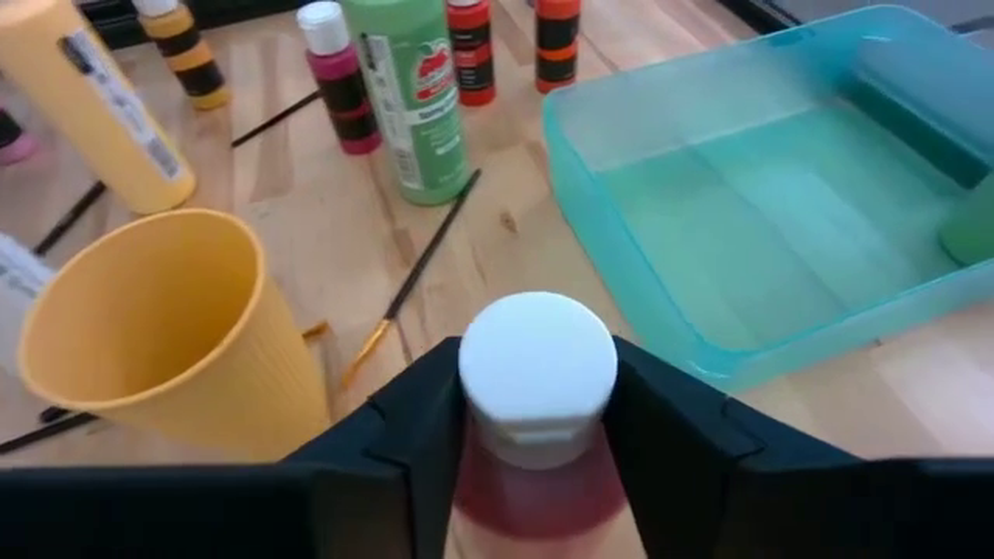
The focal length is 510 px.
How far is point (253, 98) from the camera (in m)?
0.427
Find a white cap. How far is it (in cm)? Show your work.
Pixel: (536, 348)
Edge pixels: (498, 457), (565, 296)
Apparent span = √((565 − 498)² + (457 − 296)²) = 174 px
Physical span ≈ 3.1 cm
Depth = focal length × physical span ÷ apparent span = 510 × 3.1 ÷ 174 = 9.1 cm
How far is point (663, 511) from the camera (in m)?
0.077
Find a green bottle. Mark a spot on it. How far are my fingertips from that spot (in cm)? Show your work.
Where the fingertips would meet: pixel (543, 359), depth ≈ 10.9 cm
Green bottle: pixel (398, 28), depth ≈ 23.9 cm
Ahead = object depth − fingertip depth = 23.9 − 10.9 = 13.0 cm
Right of the fingertips ≈ -5.6 cm
Down from the fingertips ≈ -13.5 cm
Distance = √(ahead² + right² + down²) = √(13.0² + (-5.6)² + (-13.5)²) = 19.6 cm
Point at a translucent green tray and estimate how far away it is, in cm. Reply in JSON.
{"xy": [768, 162], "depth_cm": 33.6}
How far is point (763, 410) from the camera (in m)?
0.240
